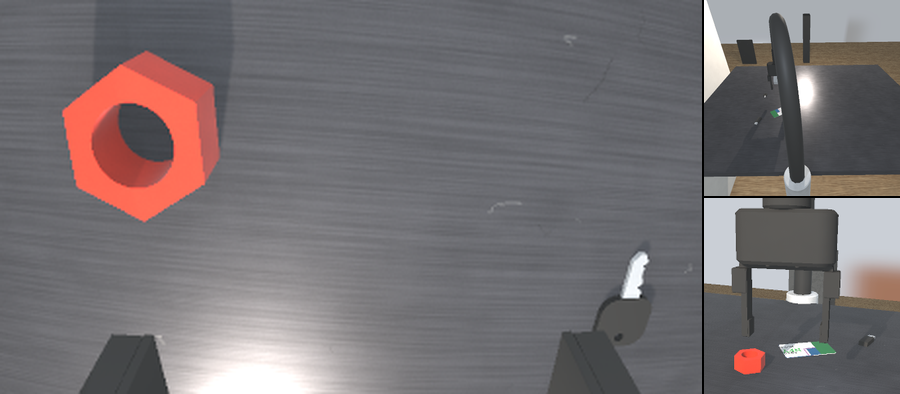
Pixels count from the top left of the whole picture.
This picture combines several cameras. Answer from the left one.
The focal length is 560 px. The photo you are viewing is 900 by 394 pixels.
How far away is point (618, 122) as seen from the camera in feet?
0.53

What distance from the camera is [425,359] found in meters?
0.20

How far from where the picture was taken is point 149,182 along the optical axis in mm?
150

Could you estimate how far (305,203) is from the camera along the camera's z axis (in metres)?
0.17

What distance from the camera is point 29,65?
151mm

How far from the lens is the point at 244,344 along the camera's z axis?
19.4 cm

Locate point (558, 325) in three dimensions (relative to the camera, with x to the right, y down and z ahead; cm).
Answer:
(7.6, 4.7, 19.3)

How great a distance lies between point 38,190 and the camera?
0.17m

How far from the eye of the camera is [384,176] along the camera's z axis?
168 millimetres

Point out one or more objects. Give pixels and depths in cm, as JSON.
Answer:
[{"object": "nut", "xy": [117, 161], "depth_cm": 15.4}, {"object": "key", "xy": [626, 308], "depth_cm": 18.7}]
